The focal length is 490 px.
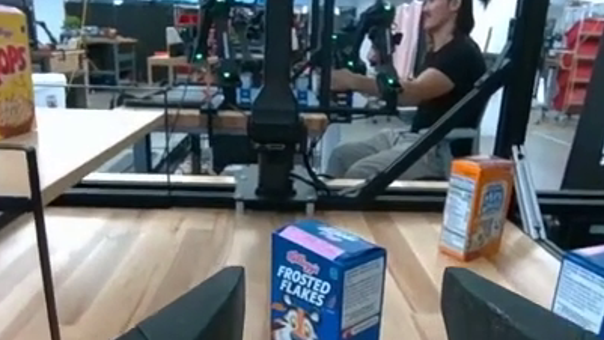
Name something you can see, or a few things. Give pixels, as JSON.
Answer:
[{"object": "person", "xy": [431, 57]}]

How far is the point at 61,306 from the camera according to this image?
465 millimetres

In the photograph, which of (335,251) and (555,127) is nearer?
(335,251)

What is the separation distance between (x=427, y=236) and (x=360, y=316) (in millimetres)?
382

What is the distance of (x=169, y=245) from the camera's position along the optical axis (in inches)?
24.24

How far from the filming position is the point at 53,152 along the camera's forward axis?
441 mm

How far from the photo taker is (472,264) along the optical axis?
1.936 feet

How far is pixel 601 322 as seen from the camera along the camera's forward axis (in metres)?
0.302

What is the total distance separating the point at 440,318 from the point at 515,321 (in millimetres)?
422

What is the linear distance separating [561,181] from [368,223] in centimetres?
344.2

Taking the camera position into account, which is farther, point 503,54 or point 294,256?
point 503,54

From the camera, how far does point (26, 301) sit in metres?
0.467

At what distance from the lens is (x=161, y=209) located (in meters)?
0.742

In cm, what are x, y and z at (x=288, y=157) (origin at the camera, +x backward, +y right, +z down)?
(-76.2, -2.1, -1.9)

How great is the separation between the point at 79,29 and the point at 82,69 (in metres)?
0.363

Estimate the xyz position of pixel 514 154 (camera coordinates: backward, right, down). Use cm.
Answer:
(-74.9, 32.7, -2.4)

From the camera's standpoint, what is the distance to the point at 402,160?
29.69 inches

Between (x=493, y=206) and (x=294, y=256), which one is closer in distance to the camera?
(x=294, y=256)
